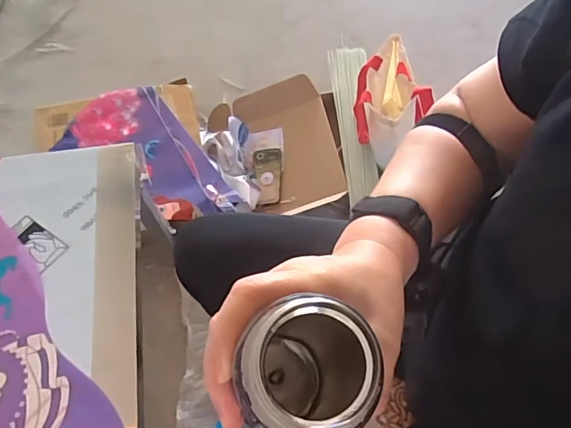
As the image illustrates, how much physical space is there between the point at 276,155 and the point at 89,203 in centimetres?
59.5

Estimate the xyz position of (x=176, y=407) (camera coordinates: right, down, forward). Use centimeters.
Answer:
(-23.1, 41.4, 99.2)

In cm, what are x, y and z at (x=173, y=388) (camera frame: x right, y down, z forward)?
(-24.0, 37.6, 100.2)

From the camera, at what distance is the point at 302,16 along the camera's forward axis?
1.51m

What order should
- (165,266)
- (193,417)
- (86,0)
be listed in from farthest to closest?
(86,0)
(165,266)
(193,417)

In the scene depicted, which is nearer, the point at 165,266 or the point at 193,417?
the point at 193,417

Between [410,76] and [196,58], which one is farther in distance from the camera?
[196,58]

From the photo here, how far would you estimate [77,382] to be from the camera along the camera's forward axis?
0.60 m

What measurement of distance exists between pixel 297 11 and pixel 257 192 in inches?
27.45

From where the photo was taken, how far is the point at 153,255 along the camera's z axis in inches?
44.79

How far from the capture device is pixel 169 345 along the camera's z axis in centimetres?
101.6

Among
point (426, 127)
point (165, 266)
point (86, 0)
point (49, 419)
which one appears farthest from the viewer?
point (86, 0)

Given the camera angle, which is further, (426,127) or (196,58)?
(196,58)

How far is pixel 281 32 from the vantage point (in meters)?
1.50

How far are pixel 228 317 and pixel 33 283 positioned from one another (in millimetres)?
543

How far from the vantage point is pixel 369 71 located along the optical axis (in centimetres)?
104.9

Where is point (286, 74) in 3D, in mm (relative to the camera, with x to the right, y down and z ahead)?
(5, -452, 1512)

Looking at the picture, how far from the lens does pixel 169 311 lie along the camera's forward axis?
1044mm

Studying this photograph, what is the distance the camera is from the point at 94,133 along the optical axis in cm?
113.5

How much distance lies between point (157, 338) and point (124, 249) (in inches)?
14.32

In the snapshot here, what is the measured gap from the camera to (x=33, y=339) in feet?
2.05

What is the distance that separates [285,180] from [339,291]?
0.96 metres

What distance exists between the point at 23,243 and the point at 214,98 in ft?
2.59
